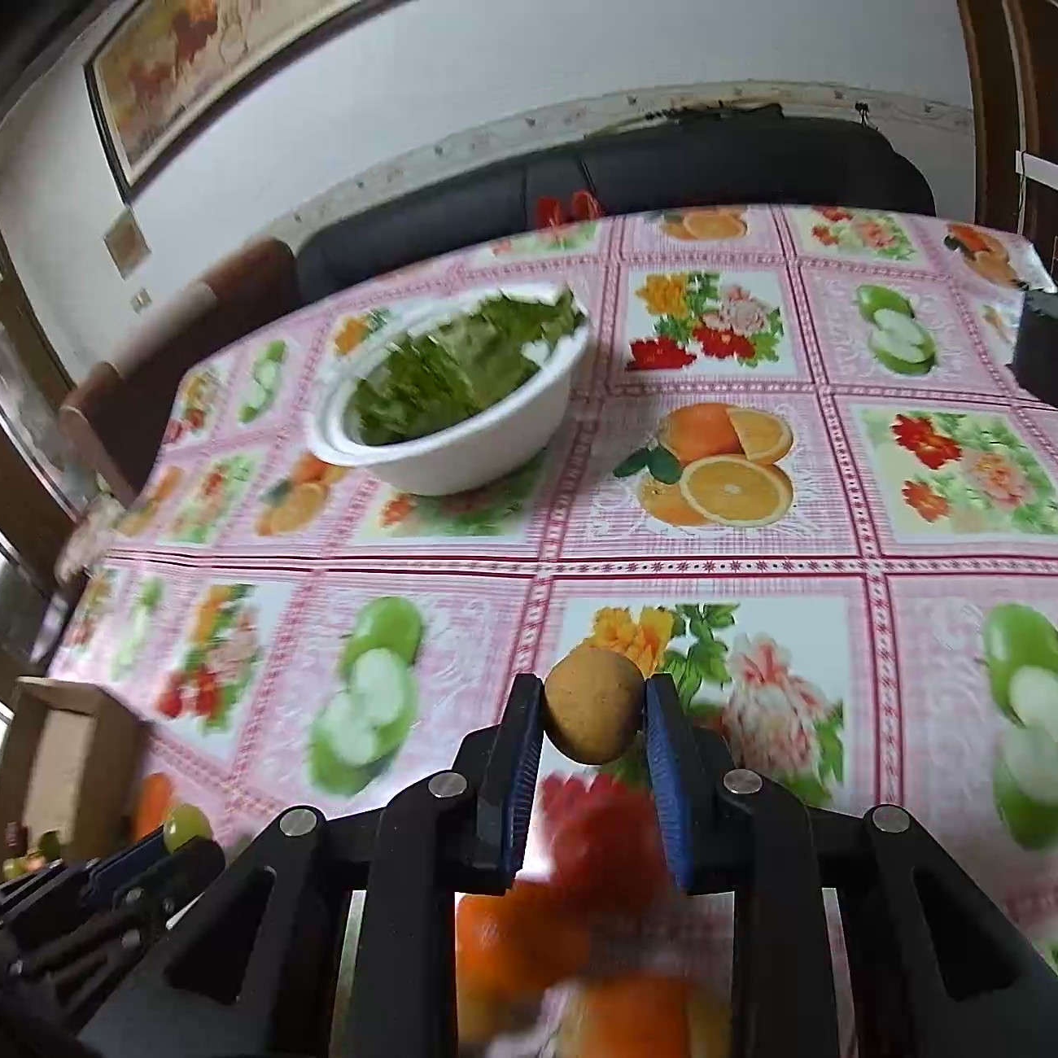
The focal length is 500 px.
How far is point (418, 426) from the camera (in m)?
0.209
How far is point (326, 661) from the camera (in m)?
0.193
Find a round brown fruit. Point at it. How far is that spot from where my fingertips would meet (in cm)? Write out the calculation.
Where the fingertips would meet: at (594, 698), depth ≈ 12.9 cm
Round brown fruit: at (592, 704), depth ≈ 11.2 cm
Ahead = object depth − fingertip depth = 11.2 − 12.9 = -1.7 cm
Right of the fingertips ≈ 0.0 cm
Down from the fingertips ≈ -0.4 cm
Distance = √(ahead² + right² + down²) = √((-1.7)² + 0.0² + (-0.4)²) = 1.7 cm
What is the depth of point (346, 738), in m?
0.168
